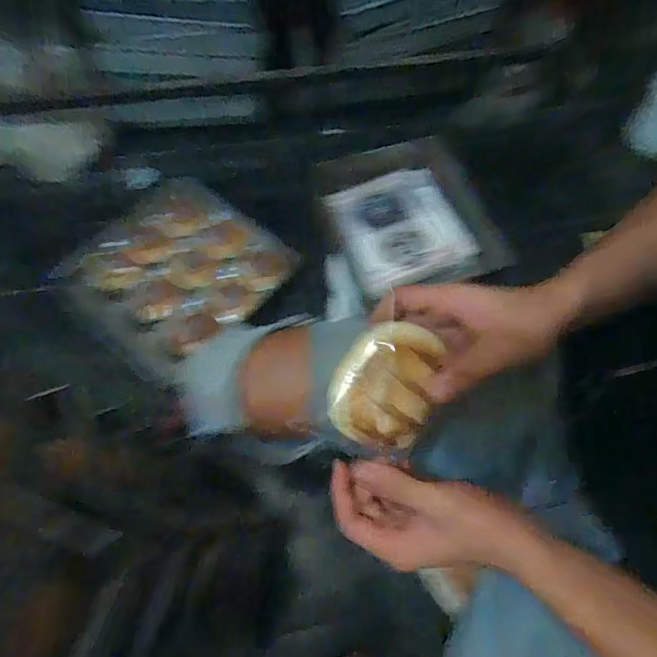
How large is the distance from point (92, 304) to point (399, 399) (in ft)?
3.390

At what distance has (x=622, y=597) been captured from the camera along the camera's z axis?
0.301m

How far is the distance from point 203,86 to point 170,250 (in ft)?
1.528

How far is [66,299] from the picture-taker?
1.107m

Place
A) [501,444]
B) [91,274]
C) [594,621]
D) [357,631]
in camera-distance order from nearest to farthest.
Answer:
[594,621], [501,444], [357,631], [91,274]

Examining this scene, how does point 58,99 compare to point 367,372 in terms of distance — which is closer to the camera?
point 367,372

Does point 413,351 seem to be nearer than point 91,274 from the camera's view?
Yes

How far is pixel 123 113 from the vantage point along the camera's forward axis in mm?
1239

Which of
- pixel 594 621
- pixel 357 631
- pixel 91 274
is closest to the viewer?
pixel 594 621

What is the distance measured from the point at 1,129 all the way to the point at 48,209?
0.938ft

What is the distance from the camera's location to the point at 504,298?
333 mm

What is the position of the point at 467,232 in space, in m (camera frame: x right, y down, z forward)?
(0.218, -0.150, 0.687)

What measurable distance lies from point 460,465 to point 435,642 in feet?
1.689

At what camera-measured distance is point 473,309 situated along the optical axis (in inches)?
13.04

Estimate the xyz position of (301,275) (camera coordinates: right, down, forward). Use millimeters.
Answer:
(-65, -132, 1104)

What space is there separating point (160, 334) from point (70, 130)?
2.239 feet

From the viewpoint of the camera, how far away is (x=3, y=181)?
135.0cm

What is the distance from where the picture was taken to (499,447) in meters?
0.452

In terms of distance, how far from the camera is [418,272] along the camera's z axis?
658 millimetres

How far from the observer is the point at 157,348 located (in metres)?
1.016

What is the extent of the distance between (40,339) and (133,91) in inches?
27.45

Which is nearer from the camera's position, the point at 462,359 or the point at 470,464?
the point at 462,359

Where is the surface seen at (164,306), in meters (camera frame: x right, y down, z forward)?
(-0.383, -0.051, 1.036)
